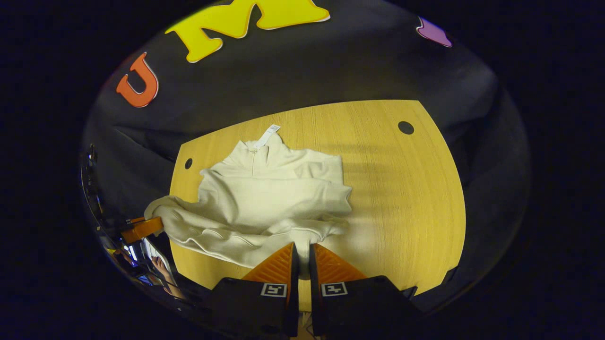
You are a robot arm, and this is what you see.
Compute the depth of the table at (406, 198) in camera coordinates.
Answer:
Approx. 32.2 cm.
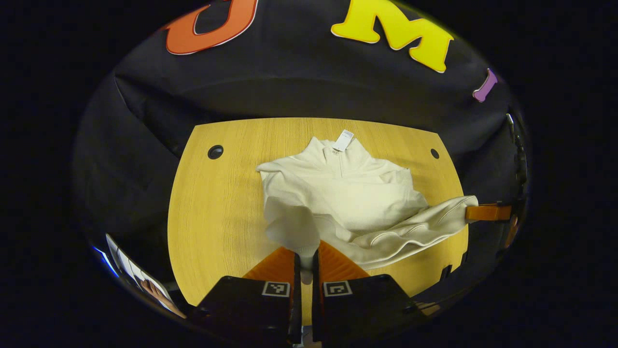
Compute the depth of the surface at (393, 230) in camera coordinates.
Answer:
Approx. 22.5 cm.
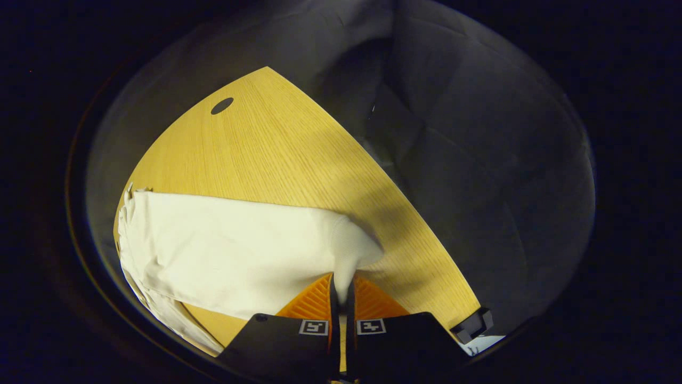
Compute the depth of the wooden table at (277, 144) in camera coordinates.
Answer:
Approx. 17.8 cm.
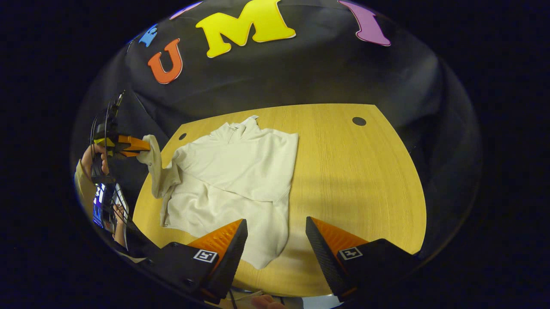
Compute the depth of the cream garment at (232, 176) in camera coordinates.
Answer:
Approx. 37.9 cm.
